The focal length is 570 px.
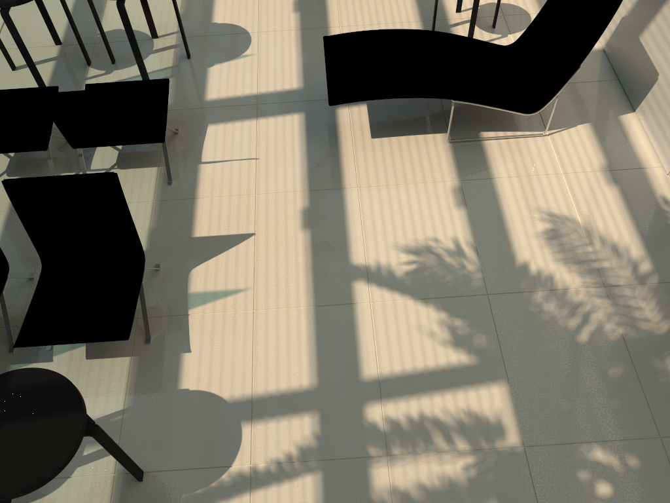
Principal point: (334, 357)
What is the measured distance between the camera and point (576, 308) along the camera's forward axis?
3910 mm

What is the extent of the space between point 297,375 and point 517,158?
104 inches

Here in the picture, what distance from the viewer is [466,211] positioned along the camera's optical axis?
4401 millimetres

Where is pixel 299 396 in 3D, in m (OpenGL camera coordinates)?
(-0.22, -0.25, -3.64)

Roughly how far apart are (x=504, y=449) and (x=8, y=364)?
328 cm

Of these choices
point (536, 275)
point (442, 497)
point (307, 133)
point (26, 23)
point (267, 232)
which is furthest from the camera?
point (26, 23)

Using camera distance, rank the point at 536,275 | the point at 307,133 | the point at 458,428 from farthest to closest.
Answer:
1. the point at 307,133
2. the point at 536,275
3. the point at 458,428

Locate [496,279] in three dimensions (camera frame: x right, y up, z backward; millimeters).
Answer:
(1152, 553, -4058)

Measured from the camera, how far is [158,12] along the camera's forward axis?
235 inches

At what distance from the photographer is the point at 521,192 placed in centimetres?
448

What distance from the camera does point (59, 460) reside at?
8.72 ft

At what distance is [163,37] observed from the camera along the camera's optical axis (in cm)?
573

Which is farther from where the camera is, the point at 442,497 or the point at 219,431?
the point at 219,431

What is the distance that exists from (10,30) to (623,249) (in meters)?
5.30

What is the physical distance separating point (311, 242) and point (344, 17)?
3.01m

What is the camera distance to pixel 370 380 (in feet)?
12.1

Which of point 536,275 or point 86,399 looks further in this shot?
point 536,275

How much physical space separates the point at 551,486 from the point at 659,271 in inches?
73.8

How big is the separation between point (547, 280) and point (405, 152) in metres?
1.65

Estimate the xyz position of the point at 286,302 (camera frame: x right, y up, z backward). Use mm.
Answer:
(-344, 391, -4021)

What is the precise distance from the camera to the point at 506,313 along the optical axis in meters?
3.91

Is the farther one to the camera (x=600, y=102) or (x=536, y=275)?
(x=600, y=102)

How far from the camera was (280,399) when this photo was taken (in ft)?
11.9
